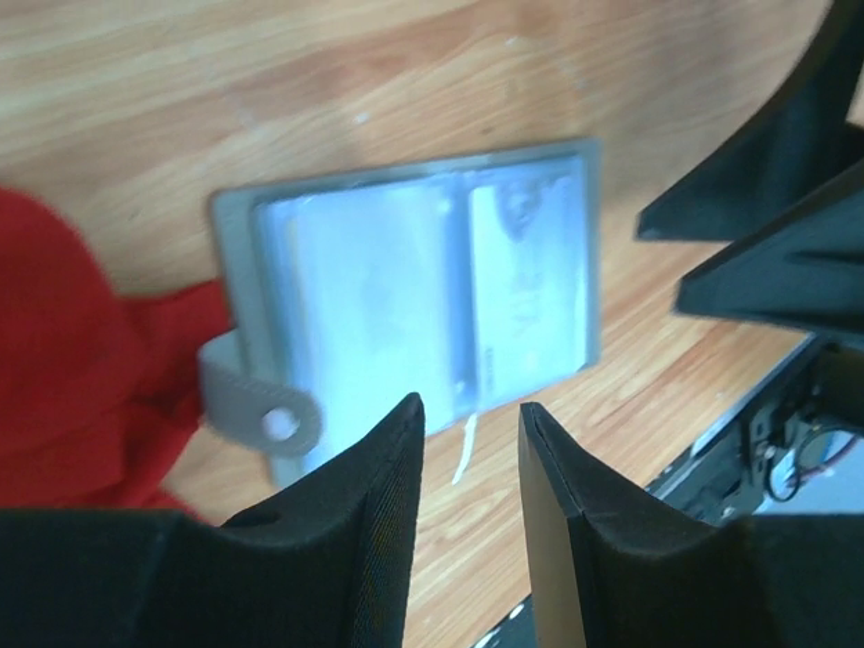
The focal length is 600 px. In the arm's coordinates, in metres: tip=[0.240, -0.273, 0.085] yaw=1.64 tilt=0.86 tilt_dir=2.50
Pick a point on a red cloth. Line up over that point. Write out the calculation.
Red cloth: pixel (38, 373)
Spot straight below the gripper: (354, 350)
Gap right in the picture ≈ -0.086 m
Gap up in the picture ≈ 0.012 m, after correcting for the viewing angle (in raw pixels, the point is below the landing spot)
Picture right, in the arm's axes = (cos(yaw), sin(yaw)) = (cos(1.64), sin(1.64)) = (-0.069, 0.998)
Picture up, in the arm's axes = (-sin(yaw), cos(yaw)) = (-0.998, -0.069)
Move = gap right × picture right + gap up × picture up = -0.086 × (-0.069, 0.998) + 0.012 × (-0.998, -0.069) = (-0.006, -0.087) m
New position = tip + move = (0.240, -0.273) + (-0.006, -0.087) = (0.234, -0.360) m
Distance to move = √((-0.006)² + (-0.087)²) = 0.087 m
Lined up already (within 0.02 m)? 0.087 ≥ 0.02, so no
